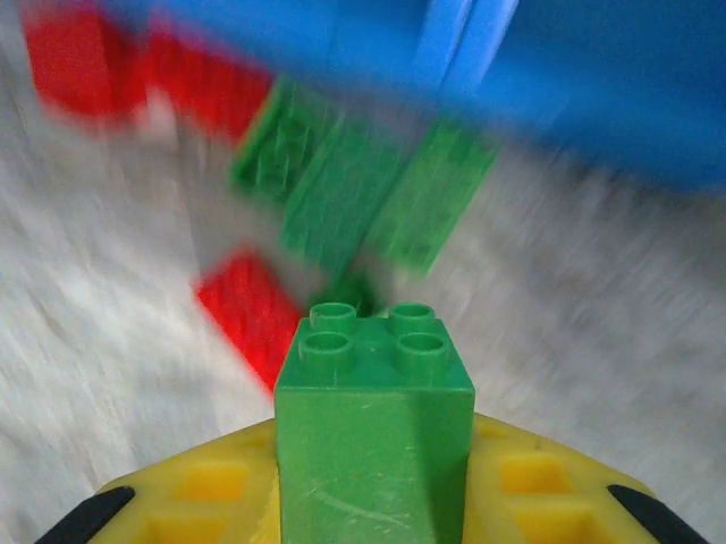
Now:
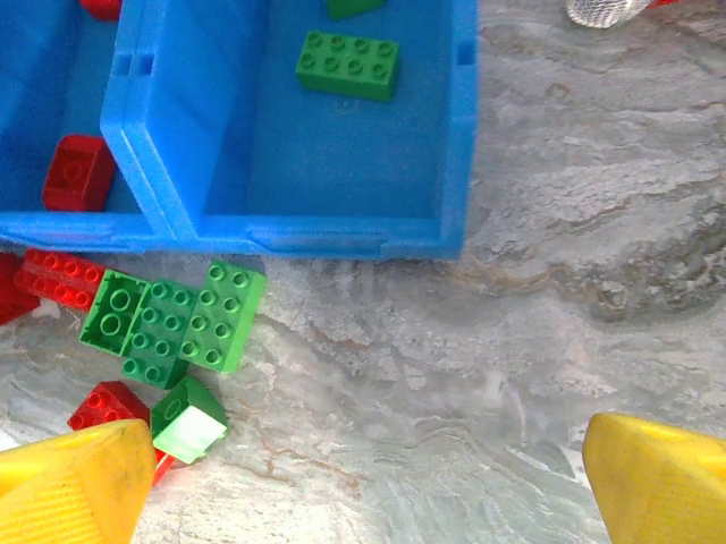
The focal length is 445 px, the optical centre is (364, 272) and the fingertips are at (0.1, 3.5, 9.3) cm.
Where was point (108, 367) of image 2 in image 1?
[239, 218]
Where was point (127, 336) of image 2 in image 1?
[296, 193]
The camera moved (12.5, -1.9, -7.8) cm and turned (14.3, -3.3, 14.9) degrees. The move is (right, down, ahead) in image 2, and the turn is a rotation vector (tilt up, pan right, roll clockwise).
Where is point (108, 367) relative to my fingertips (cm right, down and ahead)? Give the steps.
Match in image 1: (239, 218)
Lens distortion: small
Without the rotation = (239, 218) rotated by (-14.3, 3.3, -14.9) degrees = (270, 359)
Shift in x = 270 − 108 = 162 px
Pixels from centre = 270 − 364 = -94 px
Depth = (focal length × move right − pixels from centre × move ahead) / shift = (445 × 12.5 − (-94) × (-7.8)) / 162 = (5562.5 − 733.2) / 162 = 4829.3 / 162 = 29.8 cm
Right of the camera ≈ -17.4 cm
Down from the camera ≈ 6.5 cm
From the fingertips = (right, down, depth) − fingertips = (-17.4, 6.5, 29.8) − (0.1, 3.5, 9.3) = (-17.5, 3.0, 20.5) cm
Between the fingers? no
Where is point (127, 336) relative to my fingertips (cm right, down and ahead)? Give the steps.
Match in image 1: (296, 193)
Lens distortion: small
Without the rotation = (296, 193) rotated by (-14.3, 3.3, -14.9) degrees = (319, 320)
Shift in x = 319 − 127 = 192 px
Pixels from centre = 319 − 364 = -45 px
Depth = (focal length × move right − pixels from centre × move ahead) / shift = (445 × 12.5 − (-45) × (-7.8)) / 192 = (5562.5 − 351) / 192 = 5211.5 / 192 = 27.1 cm
Right of the camera ≈ -14.6 cm
Down from the camera ≈ 3.9 cm
From the fingertips = (right, down, depth) − fingertips = (-14.6, 3.9, 27.1) − (0.1, 3.5, 9.3) = (-14.7, 0.4, 17.8) cm
Between the fingers? no
